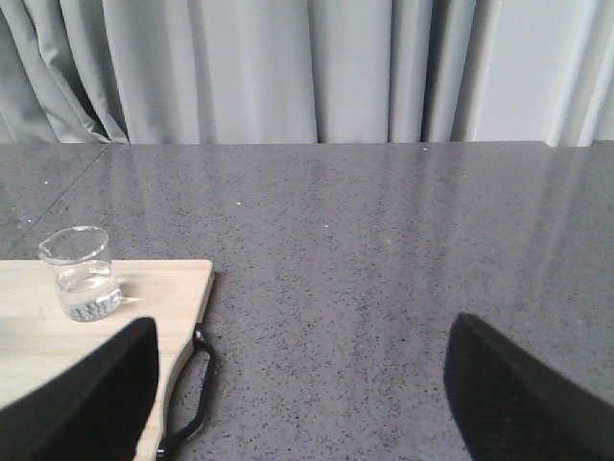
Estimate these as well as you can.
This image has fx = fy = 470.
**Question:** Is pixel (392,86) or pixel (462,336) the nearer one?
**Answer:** pixel (462,336)

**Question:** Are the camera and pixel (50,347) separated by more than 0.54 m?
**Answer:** no

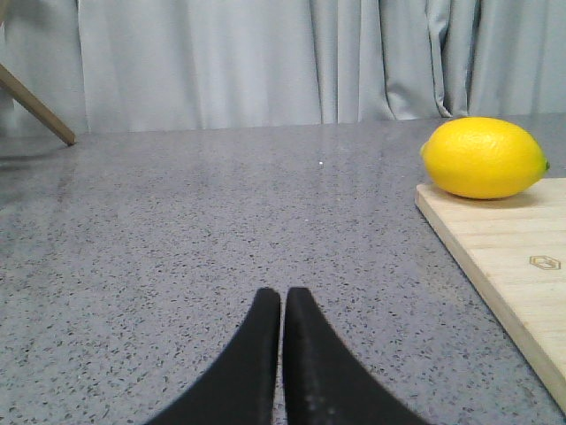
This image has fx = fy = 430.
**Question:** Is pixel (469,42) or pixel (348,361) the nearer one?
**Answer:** pixel (348,361)

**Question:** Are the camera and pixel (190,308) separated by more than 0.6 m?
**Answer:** no

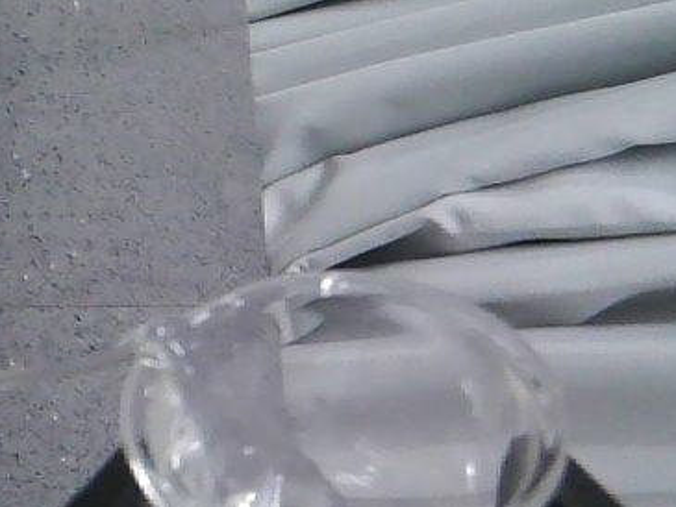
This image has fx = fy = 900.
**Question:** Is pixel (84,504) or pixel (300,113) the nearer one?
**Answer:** pixel (84,504)

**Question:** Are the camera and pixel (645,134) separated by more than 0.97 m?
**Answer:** no

